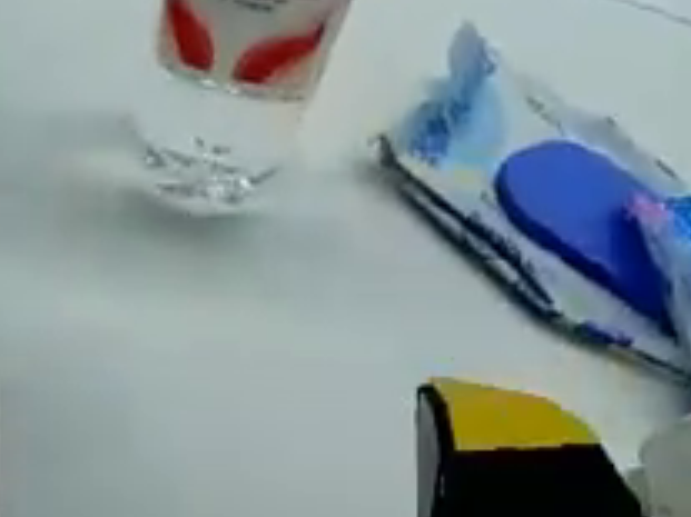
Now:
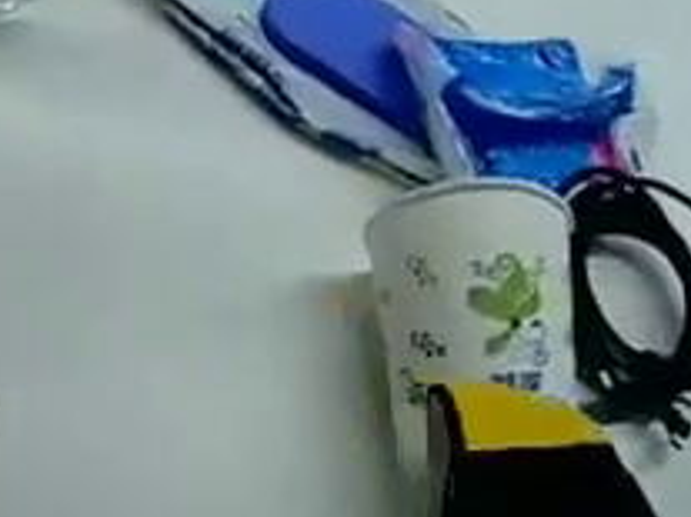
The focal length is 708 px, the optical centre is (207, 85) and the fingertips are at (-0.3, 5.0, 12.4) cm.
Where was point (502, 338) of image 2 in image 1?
out of view
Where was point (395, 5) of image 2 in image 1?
[614, 161]
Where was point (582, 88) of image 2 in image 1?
out of view
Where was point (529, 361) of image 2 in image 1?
out of view
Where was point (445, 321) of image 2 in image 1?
out of view
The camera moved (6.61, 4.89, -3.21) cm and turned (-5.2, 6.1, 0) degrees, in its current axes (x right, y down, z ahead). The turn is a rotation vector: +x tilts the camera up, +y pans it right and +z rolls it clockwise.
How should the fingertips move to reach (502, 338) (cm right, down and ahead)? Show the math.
Match in image 1: out of view, so can't triangulate
Depth by eye ≈ 17.2 cm
Right of the camera ≈ 8.0 cm
Down from the camera ≈ 6.9 cm
Offset = (right, down, depth) - fingertips = (8.0, 6.9, 17.2) - (-0.3, 5.0, 12.4) = (8.3, 1.9, 4.8) cm
Between the fingers? no
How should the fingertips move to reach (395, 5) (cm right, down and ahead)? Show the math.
Match in image 1: (614, 161)
Lens distortion: too large to triangulate
Depth by eye ≈ 35.3 cm
Right of the camera ≈ 9.7 cm
Down from the camera ≈ -4.1 cm
Offset = (right, down, depth) - fingertips = (9.7, -4.1, 35.3) - (-0.3, 5.0, 12.4) = (10.0, -9.1, 22.9) cm
Between the fingers? no
